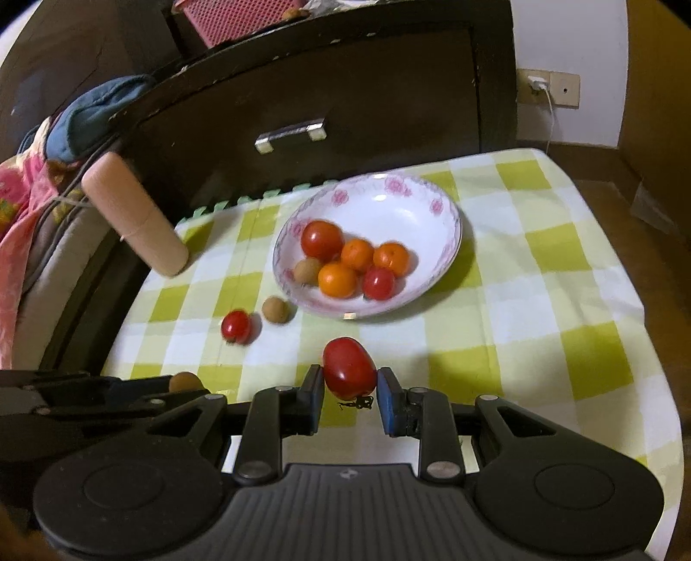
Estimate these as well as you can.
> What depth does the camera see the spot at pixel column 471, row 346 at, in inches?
The spot at pixel column 471, row 346 sits about 9.5 inches away.
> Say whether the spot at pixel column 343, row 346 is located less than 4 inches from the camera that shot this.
No.
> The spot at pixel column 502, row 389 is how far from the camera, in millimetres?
Its depth is about 215 millimetres.
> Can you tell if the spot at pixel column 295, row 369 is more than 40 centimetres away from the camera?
No.
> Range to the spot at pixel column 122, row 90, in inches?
It's 14.6 inches away.
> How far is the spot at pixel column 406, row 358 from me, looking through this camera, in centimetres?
That's 25.5 centimetres.
